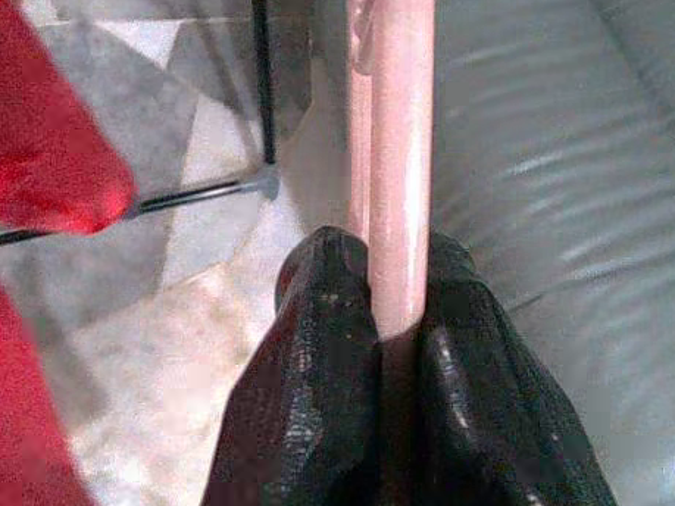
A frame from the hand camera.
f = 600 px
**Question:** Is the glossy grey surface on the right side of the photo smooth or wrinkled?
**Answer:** Slightly wrinkled

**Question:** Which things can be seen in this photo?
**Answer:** There are two black gripper fingers, a pale pink rod-like object, a wrinkled grey surface, red fabric, a thin black metal frame and a patterned floor.

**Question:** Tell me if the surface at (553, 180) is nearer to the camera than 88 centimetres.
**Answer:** Yep.

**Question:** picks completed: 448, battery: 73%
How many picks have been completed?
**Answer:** 448 picks have been completed.

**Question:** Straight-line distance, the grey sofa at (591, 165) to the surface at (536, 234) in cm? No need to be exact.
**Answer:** 8 centimetres.

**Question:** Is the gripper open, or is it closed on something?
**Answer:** The gripper is closed on a pale pink rod-like object.

